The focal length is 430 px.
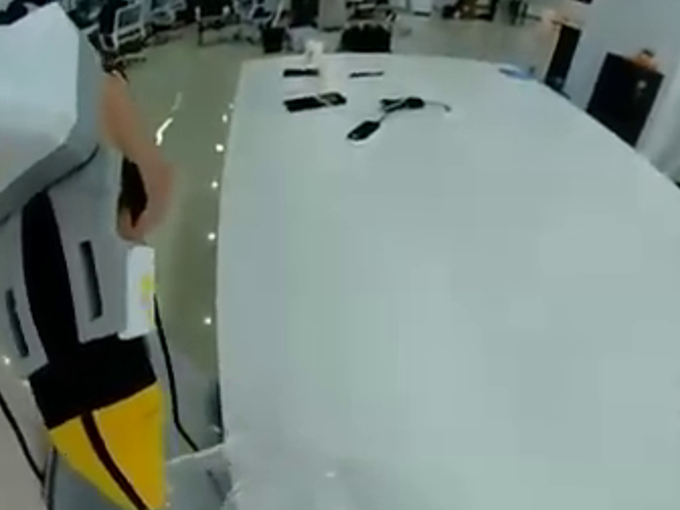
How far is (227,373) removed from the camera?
1.598ft

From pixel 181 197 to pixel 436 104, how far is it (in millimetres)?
1766

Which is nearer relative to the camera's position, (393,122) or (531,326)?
(531,326)

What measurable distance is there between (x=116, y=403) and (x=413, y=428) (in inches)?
14.37

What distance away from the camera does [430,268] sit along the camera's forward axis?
0.628m

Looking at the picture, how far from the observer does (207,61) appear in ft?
15.426

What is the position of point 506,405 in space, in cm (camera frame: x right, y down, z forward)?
(19.0, 17.5, 44.6)

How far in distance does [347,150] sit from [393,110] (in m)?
0.287

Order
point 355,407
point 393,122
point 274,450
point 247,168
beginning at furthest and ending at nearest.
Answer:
point 393,122 → point 247,168 → point 355,407 → point 274,450

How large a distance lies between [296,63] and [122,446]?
1.565 metres

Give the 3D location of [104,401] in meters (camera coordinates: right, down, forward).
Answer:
(-0.088, 0.046, 0.131)

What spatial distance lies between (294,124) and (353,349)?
0.690m

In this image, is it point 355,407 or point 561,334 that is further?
point 561,334

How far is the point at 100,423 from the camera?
0.131 meters

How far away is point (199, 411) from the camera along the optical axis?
44.1cm

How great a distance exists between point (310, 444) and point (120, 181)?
0.362 m

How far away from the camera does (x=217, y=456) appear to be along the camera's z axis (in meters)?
0.401

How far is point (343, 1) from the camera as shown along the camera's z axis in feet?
15.631

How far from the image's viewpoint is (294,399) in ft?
1.510

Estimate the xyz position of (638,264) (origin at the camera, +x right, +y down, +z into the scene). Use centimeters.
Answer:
(54.9, -0.1, 65.9)

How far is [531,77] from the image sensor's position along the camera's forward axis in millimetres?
1592

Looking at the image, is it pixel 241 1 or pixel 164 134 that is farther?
pixel 241 1

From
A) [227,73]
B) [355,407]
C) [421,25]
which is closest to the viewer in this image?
[355,407]
